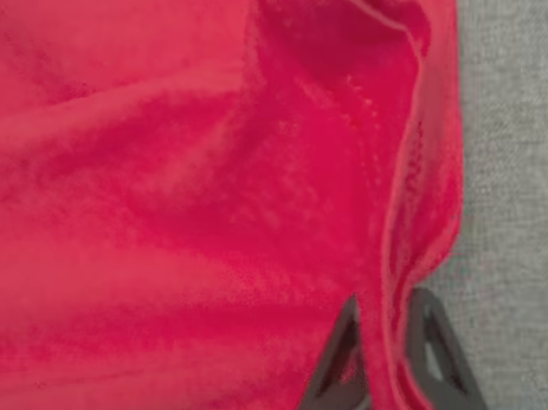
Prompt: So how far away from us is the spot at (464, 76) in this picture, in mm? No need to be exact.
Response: 128 mm

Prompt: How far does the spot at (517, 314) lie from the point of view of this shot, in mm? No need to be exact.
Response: 116 mm

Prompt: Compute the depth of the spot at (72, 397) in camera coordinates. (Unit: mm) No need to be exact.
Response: 140 mm

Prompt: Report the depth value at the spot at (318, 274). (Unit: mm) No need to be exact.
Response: 123 mm

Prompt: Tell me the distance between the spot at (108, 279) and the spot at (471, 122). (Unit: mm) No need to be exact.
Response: 89 mm

